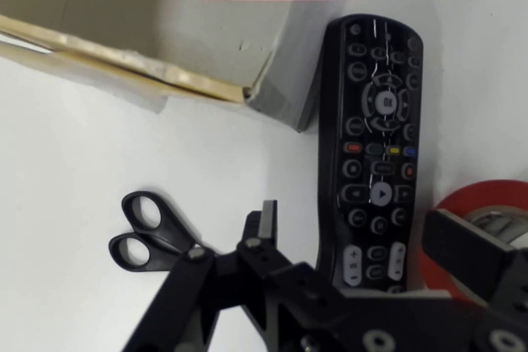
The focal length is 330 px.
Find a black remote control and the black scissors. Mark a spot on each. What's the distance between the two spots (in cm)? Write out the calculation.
Black remote control: pixel (378, 162), depth ≈ 14.8 cm
Black scissors: pixel (167, 244), depth ≈ 21.0 cm
Offset in the image plane ≈ 12.5 cm
Depth offset = 21.0 - 14.8 = 6.2 cm
Straight-line distance = √(offset in the image plane² + depth offset²) = √(12.5² + 6.2²) = 14.0 cm
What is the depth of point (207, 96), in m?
0.102
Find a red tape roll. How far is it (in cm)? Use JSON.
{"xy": [502, 193], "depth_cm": 14.9}
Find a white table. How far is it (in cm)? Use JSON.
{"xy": [65, 156], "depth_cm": 22.7}
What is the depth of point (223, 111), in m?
0.201
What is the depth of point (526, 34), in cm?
16.4
